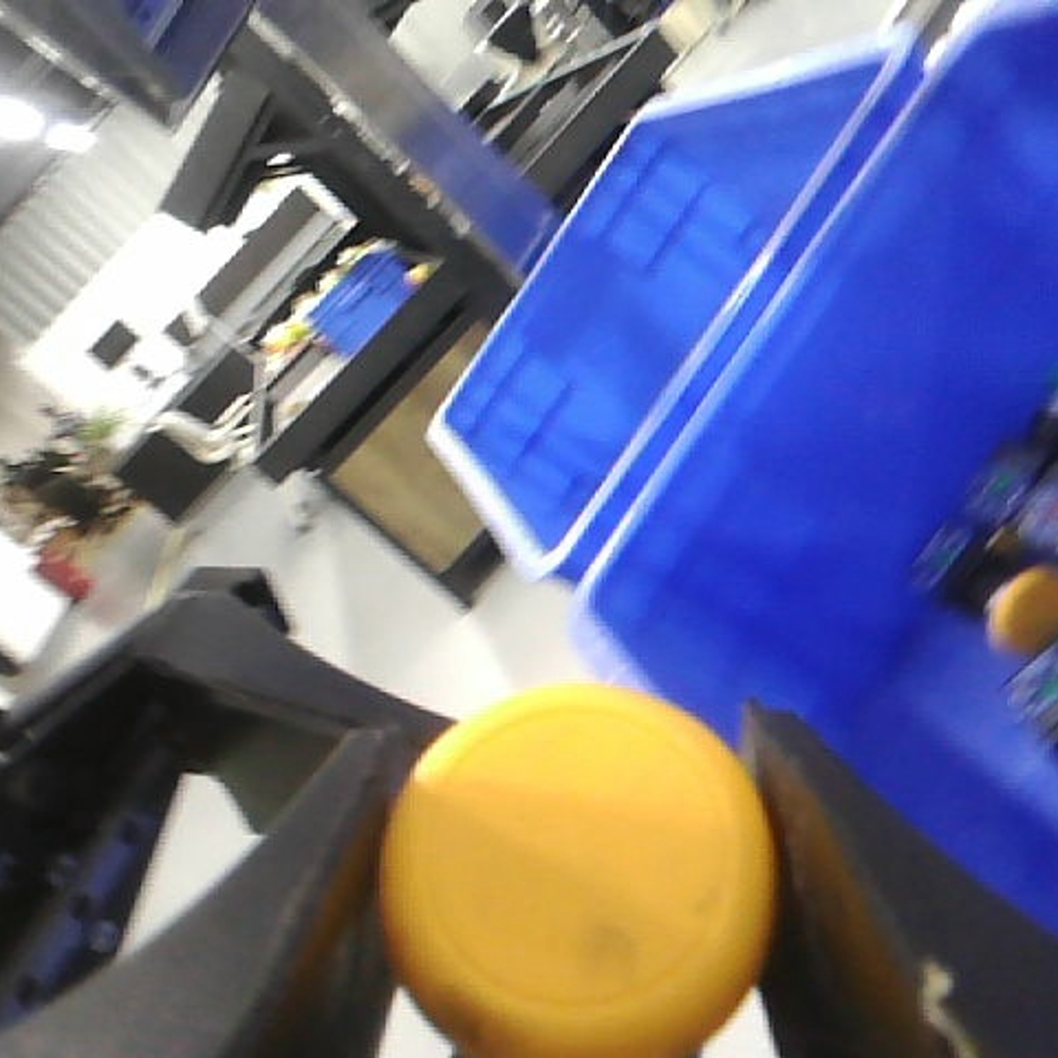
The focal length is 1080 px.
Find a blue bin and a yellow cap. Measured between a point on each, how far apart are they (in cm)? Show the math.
Blue bin: at (583, 386), depth ≈ 93.4 cm
Yellow cap: at (576, 887), depth ≈ 9.3 cm
Gap across the image ≈ 13.6 cm
Depth gap = 93.4 − 9.3 = 84.1 cm
Straight-line distance = √(gap across the image² + depth gap²) = √(13.6² + 84.1²) = 85.2 cm
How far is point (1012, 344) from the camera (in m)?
0.517
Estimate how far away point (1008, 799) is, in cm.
44.8
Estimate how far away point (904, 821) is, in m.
0.089
